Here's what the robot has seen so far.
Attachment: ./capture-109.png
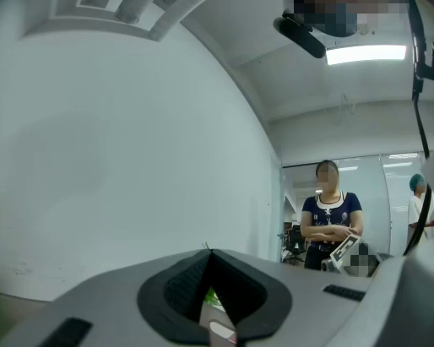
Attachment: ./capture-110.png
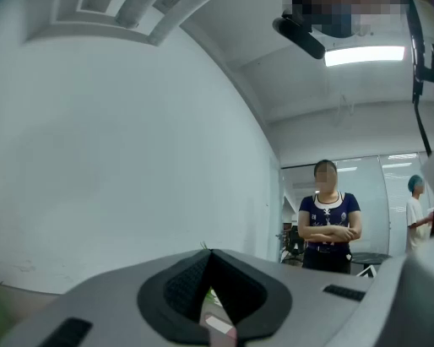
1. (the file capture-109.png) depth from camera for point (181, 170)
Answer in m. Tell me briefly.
I'd say 0.5m.
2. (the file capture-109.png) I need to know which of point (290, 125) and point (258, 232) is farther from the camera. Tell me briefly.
Point (290, 125) is more distant.
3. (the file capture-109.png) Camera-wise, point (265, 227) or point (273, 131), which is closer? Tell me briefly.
It's point (265, 227).
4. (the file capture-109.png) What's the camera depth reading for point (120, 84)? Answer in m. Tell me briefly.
Somewhere near 0.4m.
